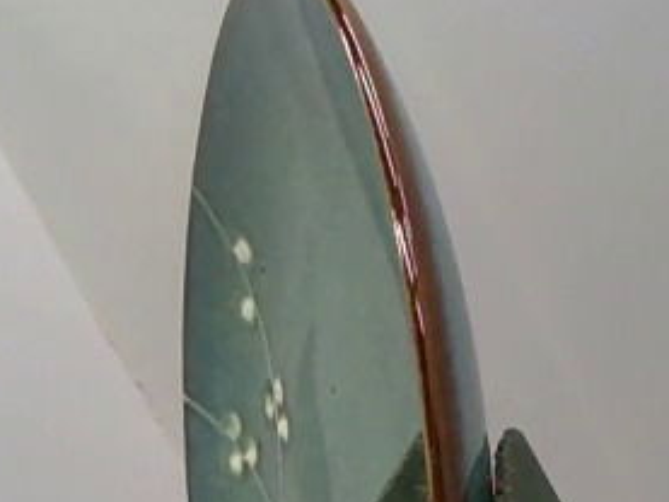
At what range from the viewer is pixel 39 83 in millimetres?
658

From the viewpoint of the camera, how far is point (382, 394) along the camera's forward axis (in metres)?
0.182

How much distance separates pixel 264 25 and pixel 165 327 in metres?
0.484

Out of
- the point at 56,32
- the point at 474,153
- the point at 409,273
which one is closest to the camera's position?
the point at 409,273

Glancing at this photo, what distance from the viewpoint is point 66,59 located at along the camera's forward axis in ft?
2.052

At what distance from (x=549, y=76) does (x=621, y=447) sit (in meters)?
0.170

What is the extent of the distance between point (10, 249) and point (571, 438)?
440 mm

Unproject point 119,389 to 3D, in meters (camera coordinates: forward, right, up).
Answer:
(0.716, -0.154, -0.102)

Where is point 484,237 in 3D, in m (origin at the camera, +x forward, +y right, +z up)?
(0.437, 0.070, 0.006)

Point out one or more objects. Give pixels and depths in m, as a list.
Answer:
- plate (300, 324): 0.221 m

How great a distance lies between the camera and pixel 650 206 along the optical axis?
14.40 inches

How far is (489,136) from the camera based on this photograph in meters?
0.417

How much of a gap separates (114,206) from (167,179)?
6.7cm

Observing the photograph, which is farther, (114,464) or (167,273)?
(114,464)

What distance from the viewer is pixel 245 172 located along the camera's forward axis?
233 millimetres

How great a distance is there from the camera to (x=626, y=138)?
1.193ft

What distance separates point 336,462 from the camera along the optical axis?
211 mm

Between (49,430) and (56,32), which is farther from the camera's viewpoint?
(49,430)
